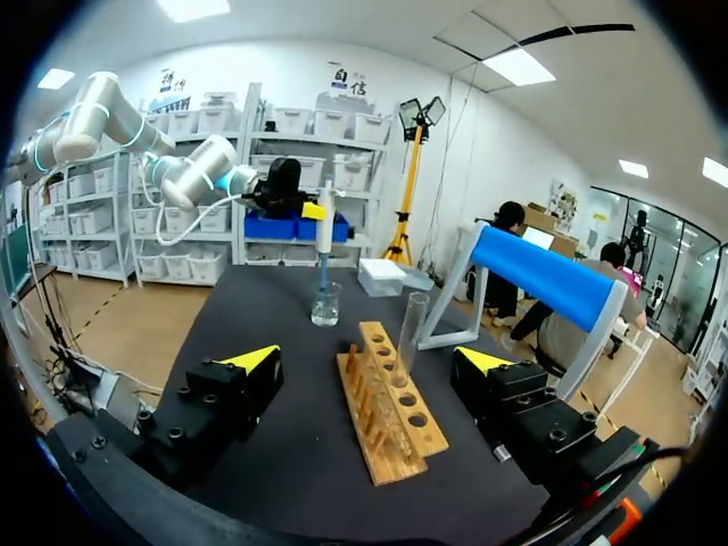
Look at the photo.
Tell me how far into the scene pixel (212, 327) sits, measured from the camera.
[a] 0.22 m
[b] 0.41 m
[b] 0.41 m
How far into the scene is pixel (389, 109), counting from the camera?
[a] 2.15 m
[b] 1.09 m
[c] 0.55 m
[a] 2.15 m
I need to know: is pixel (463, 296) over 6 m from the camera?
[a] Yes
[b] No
[b] No
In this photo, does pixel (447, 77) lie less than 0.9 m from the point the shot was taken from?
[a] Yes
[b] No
[b] No
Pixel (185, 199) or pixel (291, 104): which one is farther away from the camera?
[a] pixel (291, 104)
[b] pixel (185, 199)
[a] pixel (291, 104)
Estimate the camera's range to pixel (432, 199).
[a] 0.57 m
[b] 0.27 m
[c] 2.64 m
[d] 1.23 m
[c] 2.64 m
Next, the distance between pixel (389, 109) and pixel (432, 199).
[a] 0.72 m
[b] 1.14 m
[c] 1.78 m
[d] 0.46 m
[b] 1.14 m
